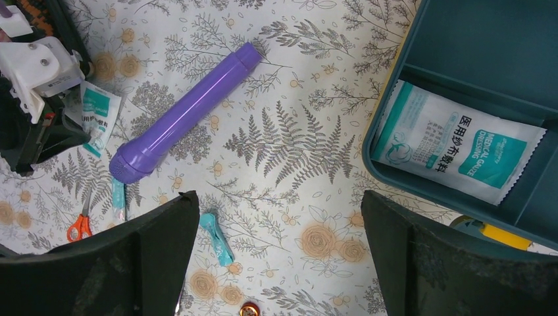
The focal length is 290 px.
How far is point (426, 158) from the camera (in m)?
0.201
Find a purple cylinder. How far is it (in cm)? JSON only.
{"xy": [138, 156], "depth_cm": 33.9}
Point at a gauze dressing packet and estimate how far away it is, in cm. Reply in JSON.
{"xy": [466, 148], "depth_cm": 19.2}
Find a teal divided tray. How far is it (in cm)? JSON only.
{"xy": [479, 52], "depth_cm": 19.3}
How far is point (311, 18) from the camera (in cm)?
31.7
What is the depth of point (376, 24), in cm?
30.2
